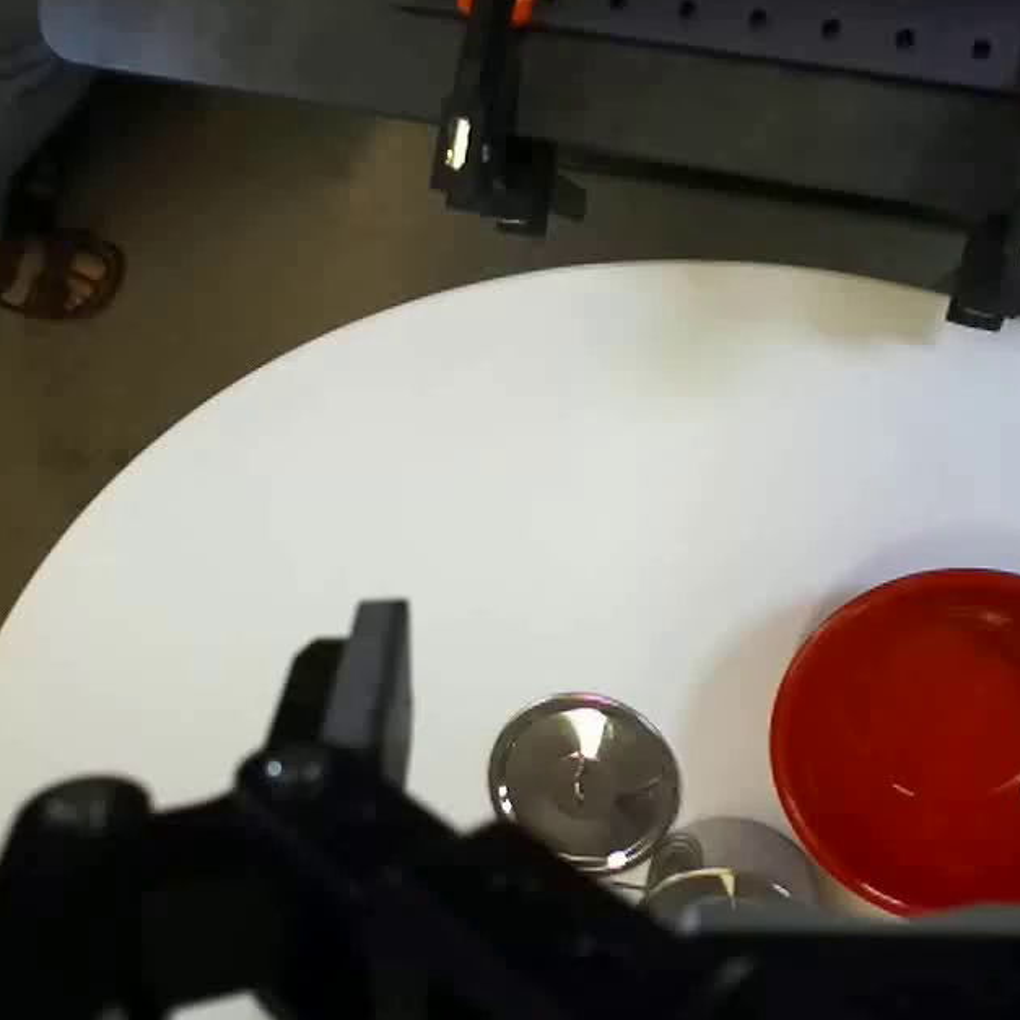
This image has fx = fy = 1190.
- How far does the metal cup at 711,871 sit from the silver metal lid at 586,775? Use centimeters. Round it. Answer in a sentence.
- distance from the silver metal lid at 586,775 to the metal cup at 711,871 is roughly 9 centimeters
